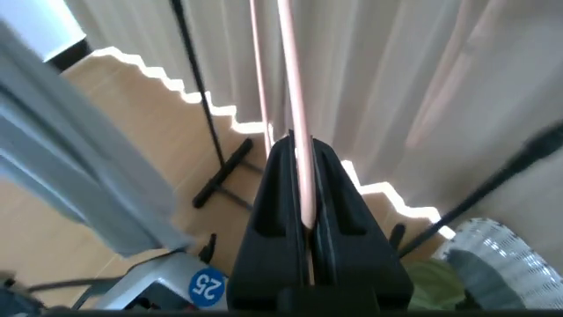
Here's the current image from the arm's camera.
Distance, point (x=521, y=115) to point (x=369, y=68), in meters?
Approximately 0.378 m
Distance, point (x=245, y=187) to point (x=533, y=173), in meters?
Approximately 0.933 m
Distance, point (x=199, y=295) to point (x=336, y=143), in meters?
Approximately 0.717 m
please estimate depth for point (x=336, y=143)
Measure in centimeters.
Approximately 112.9 cm
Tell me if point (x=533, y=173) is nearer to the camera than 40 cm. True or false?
False
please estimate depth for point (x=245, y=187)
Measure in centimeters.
Approximately 117.1 cm
